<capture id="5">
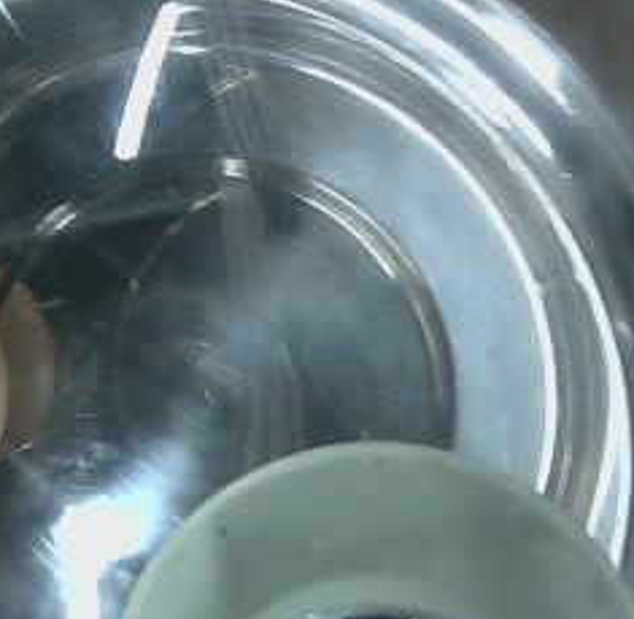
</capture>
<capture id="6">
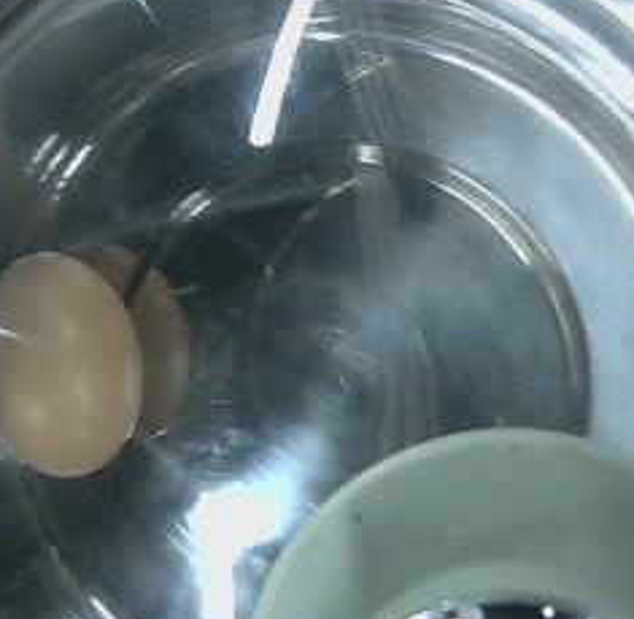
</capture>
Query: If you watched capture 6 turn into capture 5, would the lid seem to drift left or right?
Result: left
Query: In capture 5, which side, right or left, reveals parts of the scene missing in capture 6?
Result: right
